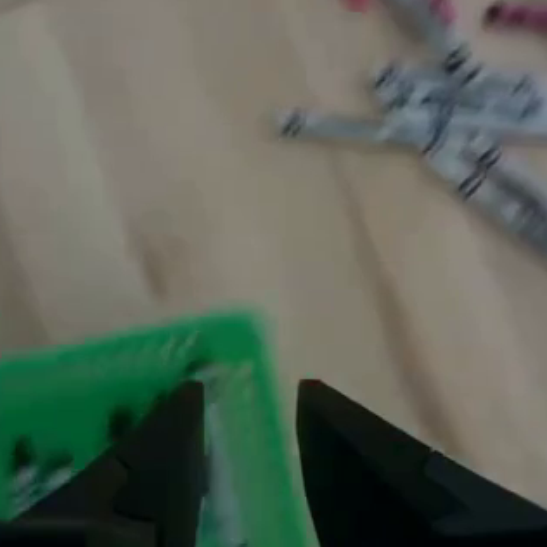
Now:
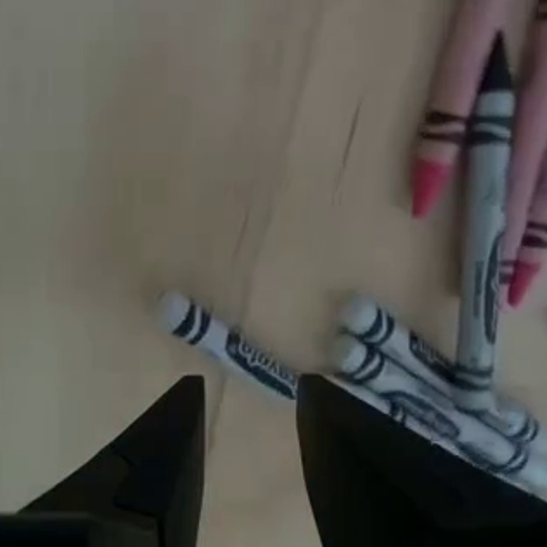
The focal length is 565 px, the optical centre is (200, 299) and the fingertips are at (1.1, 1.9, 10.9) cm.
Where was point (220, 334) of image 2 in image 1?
[312, 117]
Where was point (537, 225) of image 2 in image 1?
out of view
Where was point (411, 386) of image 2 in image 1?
[431, 91]
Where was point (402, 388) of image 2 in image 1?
[427, 95]
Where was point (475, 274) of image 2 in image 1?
[413, 8]
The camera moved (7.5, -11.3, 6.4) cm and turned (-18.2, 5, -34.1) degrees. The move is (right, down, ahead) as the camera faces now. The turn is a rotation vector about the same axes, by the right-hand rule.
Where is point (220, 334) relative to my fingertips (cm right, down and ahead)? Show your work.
Same point in image 1: (312, 117)
Lens distortion: small
Corrected for the turn = (312, 117) rotated by (18.2, -5, 34.1) degrees = (424, 6)
Shift in y = 6 - 334 = -328 px
Pixels from centre = 6 - 299 = -293 px
Depth = (focal length * move down - pixels from centre * move ahead) / shift = (565 * (-11.3) - (-293) * 6.4) / (-328) = (-6384.5 - (-1875.2)) / (-328) = -4509.3 / (-328) = 13.7 cm
Right of the camera = (x - centre x) * depth / focal length = (220 - 200) * 13.7 / 565 = 0.5 cm
Down from the camera = (y - centre y) * depth / focal length = (334 - 299) * 13.7 / 565 = 0.8 cm
Offset = (right, down, depth) - fingertips = (0.5, 0.8, 13.7) - (1.1, 1.9, 10.9) = (-0.6, -1.1, 2.8) cm
If I closed now, would that point be between the fingertips? no
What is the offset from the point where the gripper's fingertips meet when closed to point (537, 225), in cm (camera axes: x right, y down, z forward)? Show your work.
Same point in image 1: out of view, so can't triangulate
Estimated depth: about 13.8 cm
Right of the camera = (x - centre x) * depth / focal length = (537 - 200) * 13.8 / 565 = 8.2 cm
Down from the camera = (y - centre y) * depth / focal length = (225 - 299) * 13.8 / 565 = -1.8 cm
Offset = (right, down, depth) - fingertips = (8.2, -1.8, 13.8) - (1.1, 1.9, 10.9) = (7.1, -3.7, 2.9) cm
If I closed now, would that point be between the fingertips? no
